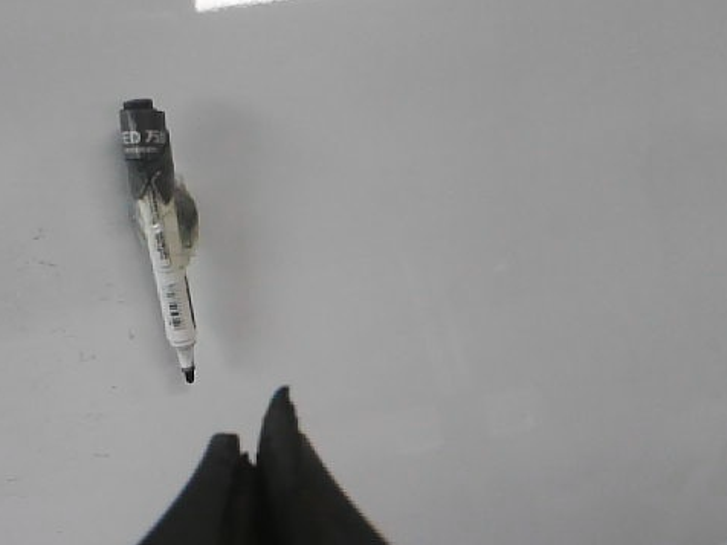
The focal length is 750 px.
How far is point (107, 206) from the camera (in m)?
0.350
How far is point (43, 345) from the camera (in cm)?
37.0
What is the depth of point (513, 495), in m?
0.436
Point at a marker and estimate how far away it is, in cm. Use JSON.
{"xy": [164, 211], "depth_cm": 32.9}
